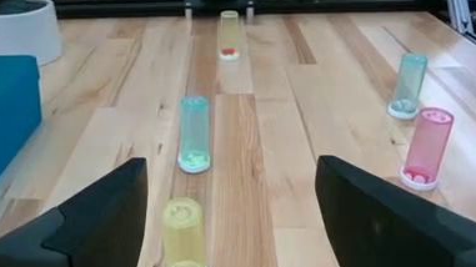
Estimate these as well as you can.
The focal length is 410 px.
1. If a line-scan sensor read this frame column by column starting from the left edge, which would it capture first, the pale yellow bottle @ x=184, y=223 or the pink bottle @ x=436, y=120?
The pale yellow bottle.
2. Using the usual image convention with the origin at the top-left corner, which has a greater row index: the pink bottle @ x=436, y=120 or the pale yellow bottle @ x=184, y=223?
The pale yellow bottle.
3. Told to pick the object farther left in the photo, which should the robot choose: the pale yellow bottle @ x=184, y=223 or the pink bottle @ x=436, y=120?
The pale yellow bottle.
